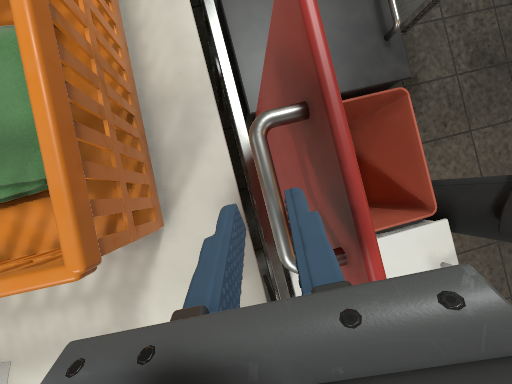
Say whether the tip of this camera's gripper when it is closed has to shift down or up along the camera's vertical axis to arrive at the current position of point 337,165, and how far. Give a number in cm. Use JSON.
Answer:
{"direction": "up", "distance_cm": 2.6}

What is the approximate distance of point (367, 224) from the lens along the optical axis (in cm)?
13.6

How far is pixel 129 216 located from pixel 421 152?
542 mm

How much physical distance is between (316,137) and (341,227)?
0.194 ft

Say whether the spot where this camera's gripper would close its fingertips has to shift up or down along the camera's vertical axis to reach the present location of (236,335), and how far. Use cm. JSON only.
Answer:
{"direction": "down", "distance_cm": 2.3}

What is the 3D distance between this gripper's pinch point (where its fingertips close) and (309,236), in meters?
0.05

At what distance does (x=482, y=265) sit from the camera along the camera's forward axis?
4.506 ft

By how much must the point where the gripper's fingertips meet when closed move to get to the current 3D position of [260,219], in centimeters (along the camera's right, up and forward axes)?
(0.3, -4.0, 31.9)

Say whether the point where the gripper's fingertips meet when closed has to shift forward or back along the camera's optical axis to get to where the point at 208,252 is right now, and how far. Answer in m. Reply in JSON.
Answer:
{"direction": "back", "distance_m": 0.039}

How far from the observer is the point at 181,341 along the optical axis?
6.4cm

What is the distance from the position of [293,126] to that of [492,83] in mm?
1800

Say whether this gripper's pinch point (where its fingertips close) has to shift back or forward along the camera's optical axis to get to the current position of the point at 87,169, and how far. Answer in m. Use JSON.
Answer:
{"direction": "forward", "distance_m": 0.050}

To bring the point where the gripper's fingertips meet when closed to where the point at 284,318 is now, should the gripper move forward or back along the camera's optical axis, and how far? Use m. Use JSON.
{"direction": "back", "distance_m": 0.093}

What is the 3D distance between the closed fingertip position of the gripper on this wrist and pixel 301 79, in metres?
0.09

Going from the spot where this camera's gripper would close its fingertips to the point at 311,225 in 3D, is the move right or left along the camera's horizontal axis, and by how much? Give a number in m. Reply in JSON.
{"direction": "right", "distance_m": 0.019}

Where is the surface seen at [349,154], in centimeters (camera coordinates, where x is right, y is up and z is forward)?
(4.9, 2.0, 13.5)

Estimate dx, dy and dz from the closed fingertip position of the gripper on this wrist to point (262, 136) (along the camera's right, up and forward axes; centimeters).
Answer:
(-0.1, 4.6, 0.8)

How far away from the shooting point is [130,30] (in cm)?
38.0

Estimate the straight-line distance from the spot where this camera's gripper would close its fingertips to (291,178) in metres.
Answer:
0.13

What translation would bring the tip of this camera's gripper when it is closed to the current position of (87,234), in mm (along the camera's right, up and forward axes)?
(-120, -18, 19)
